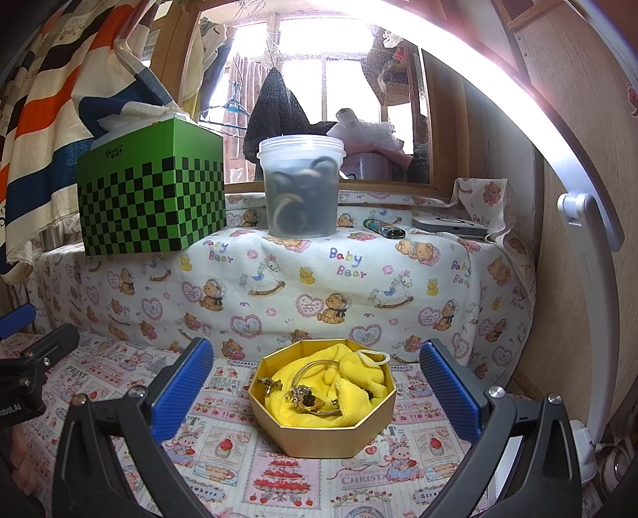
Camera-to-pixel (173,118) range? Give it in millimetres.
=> 166
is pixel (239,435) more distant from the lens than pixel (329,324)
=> No.
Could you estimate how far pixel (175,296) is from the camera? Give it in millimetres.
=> 250
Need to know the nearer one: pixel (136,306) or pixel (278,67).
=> pixel (136,306)
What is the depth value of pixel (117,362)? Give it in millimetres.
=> 220
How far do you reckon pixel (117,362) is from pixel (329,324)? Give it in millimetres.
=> 283
